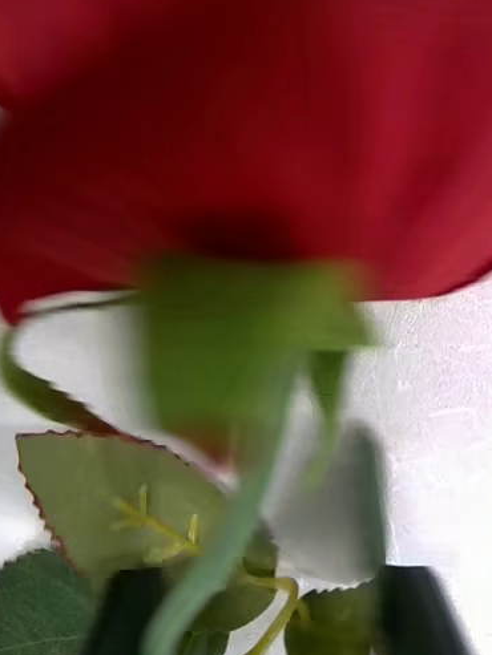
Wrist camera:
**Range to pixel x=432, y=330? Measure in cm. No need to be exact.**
Approximately 10 cm

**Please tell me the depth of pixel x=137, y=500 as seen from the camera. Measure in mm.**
Approximately 92 mm

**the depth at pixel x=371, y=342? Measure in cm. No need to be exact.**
Approximately 9 cm

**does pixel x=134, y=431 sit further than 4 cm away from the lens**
Yes

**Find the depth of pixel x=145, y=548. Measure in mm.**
Approximately 93 mm

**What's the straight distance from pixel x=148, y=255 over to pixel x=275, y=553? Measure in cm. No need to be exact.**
Approximately 6 cm

